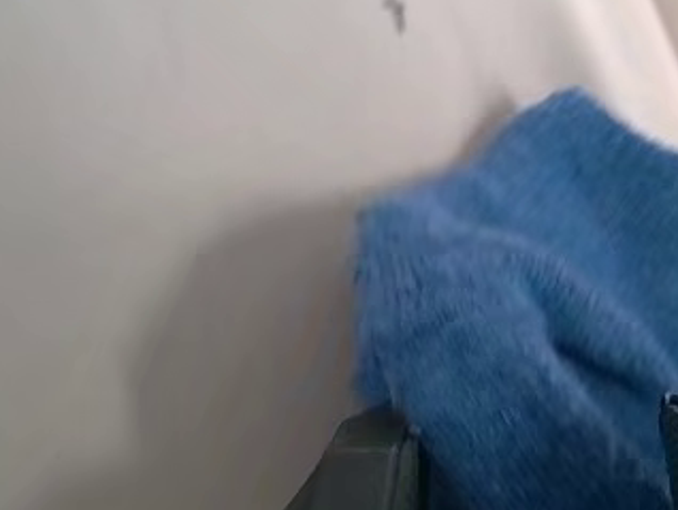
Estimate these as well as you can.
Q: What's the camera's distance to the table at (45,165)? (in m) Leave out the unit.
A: 0.098
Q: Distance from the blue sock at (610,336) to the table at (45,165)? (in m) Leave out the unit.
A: 0.068
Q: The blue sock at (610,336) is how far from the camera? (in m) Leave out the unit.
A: 0.103
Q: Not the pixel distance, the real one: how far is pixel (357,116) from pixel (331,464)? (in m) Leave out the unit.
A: 0.083
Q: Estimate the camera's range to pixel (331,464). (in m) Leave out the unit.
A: 0.074
